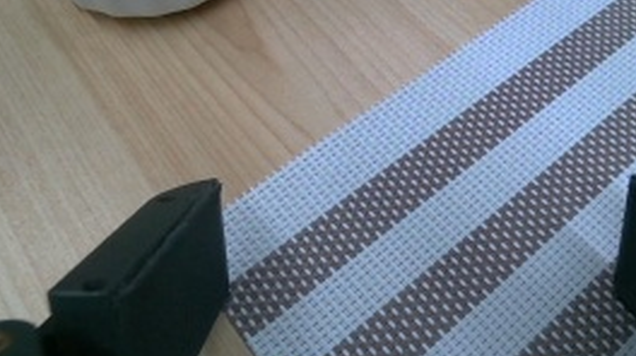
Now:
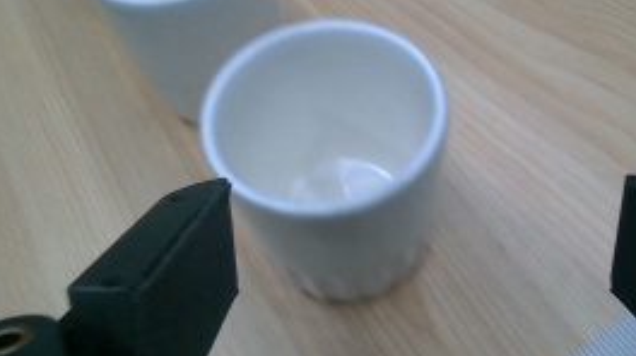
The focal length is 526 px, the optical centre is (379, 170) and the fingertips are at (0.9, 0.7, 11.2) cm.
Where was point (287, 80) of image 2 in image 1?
out of view
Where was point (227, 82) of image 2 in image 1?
out of view
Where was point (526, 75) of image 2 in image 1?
out of view
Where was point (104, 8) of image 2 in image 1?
out of view
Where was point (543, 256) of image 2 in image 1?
out of view
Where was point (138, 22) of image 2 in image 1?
out of view
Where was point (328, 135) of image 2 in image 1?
out of view
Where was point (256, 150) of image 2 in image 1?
out of view
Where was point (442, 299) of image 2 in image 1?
[276, 18]
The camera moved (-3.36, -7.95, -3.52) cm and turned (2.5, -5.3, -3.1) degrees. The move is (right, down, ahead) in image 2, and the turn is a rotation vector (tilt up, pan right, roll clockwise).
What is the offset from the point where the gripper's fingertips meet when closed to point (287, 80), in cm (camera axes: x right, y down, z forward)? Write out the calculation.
Match in image 1: out of view, so can't triangulate
Estimated depth ≈ 16.4 cm
Right of the camera = (x − centre x) × depth / focal length = (287 − 379) × 16.4 / 526 = -2.9 cm
Down from the camera = (y − centre y) × depth / focal length = (80 − 170) × 16.4 / 526 = -2.8 cm
From the fingertips = (right, down, depth) − fingertips = (-2.9, -2.8, 16.4) − (0.9, 0.7, 11.2) = (-3.8, -3.5, 5.2) cm
Would the fingertips close on that exact spot? no
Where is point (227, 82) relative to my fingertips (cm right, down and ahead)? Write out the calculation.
Match in image 1: out of view, so can't triangulate
Estimated depth ≈ 14.7 cm
Right of the camera = (x − centre x) × depth / focal length = (227 − 379) × 14.7 / 526 = -4.2 cm
Down from the camera = (y − centre y) × depth / focal length = (82 − 170) × 14.7 / 526 = -2.5 cm
From the fingertips = (right, down, depth) − fingertips = (-4.2, -2.5, 14.7) − (0.9, 0.7, 11.2) = (-5.1, -3.2, 3.5) cm
Would the fingertips close on that exact spot? no
